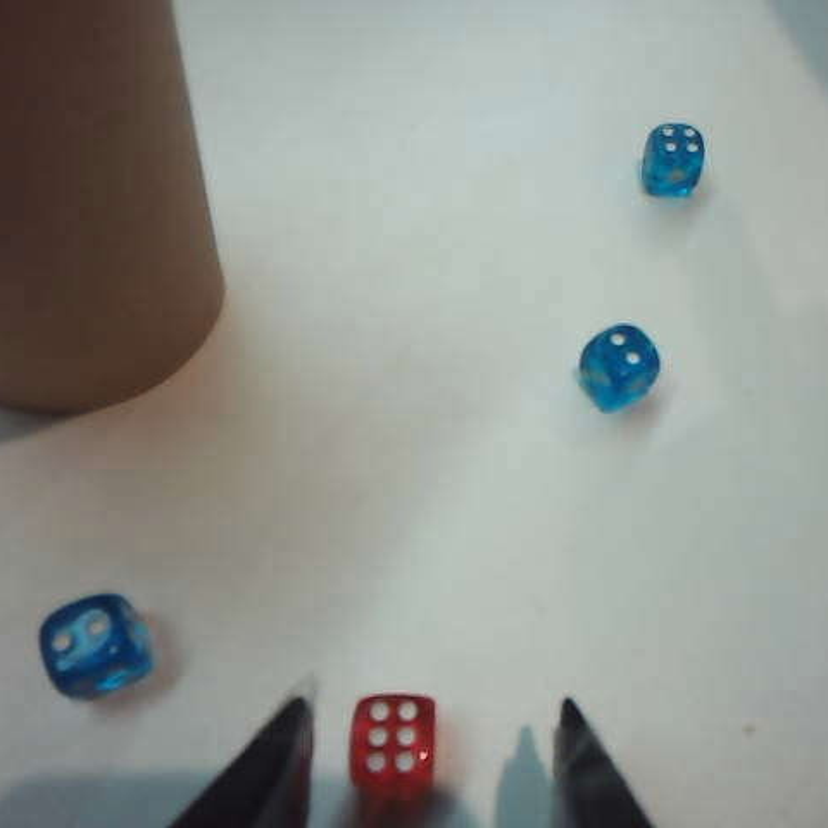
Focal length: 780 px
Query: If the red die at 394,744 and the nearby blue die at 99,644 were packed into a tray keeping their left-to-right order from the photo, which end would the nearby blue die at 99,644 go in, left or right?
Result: left
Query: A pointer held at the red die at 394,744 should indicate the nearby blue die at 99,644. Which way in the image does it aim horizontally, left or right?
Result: left
